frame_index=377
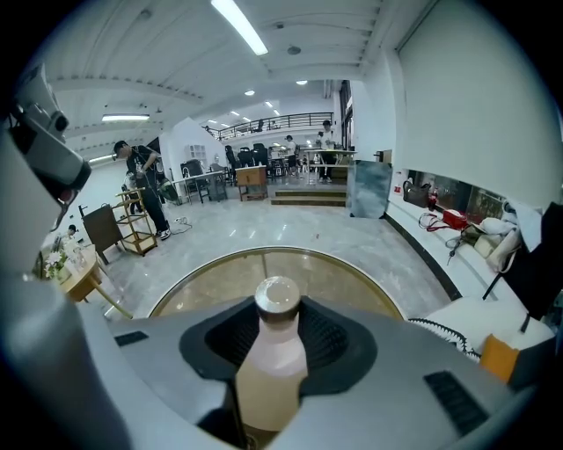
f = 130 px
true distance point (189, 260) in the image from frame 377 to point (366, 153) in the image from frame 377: 3.33 m
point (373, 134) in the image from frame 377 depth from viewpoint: 1.77 m
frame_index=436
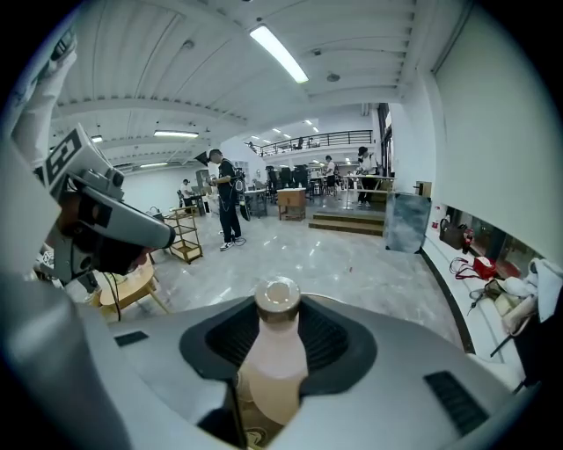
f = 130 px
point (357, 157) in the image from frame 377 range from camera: 2.69 m
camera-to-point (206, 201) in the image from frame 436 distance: 4.36 m
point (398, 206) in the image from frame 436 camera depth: 1.36 m
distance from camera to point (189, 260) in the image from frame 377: 1.13 m
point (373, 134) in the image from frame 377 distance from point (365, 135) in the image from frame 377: 0.41 m
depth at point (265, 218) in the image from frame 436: 3.59 m
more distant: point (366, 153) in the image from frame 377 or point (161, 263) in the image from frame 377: Point (366, 153) in the image from frame 377
